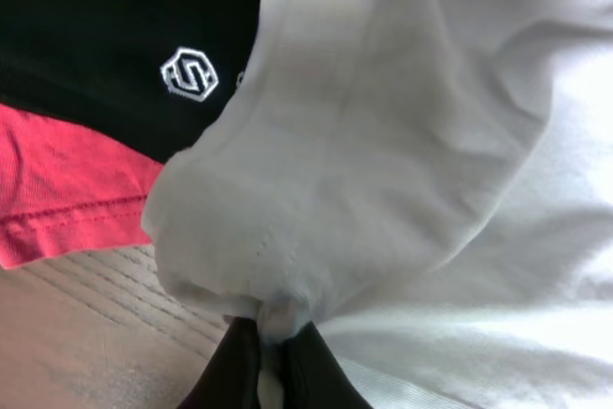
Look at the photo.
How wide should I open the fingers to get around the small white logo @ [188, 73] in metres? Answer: 0.016 m
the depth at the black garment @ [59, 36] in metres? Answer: 0.121 m
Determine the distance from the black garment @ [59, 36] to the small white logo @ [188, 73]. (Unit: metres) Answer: 0.040 m
